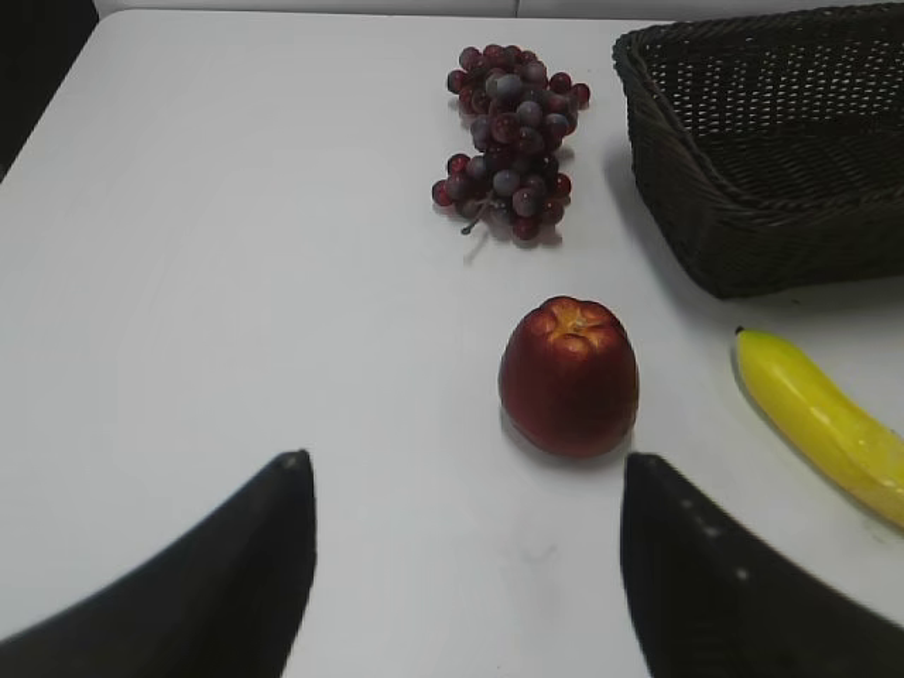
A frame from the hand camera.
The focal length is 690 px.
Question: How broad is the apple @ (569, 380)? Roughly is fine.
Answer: 7 centimetres

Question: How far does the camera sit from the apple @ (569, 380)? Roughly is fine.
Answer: 32 centimetres

